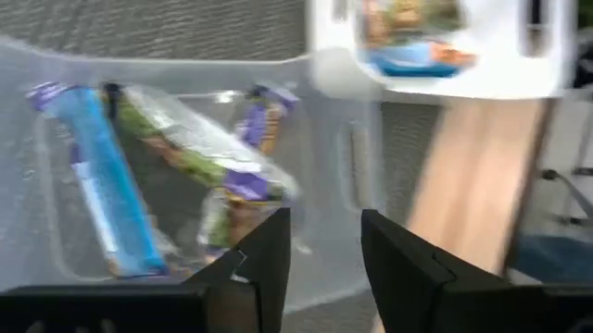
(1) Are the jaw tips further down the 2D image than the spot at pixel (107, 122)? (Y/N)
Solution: Y
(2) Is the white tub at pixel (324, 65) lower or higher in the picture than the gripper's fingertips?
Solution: higher
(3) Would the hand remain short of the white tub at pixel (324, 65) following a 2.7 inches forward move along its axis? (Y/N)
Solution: Y
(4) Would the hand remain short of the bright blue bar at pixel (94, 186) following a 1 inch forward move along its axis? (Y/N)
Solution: Y
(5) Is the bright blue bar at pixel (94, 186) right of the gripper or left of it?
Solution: left
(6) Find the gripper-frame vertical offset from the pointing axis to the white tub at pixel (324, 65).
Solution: up 2.1 inches
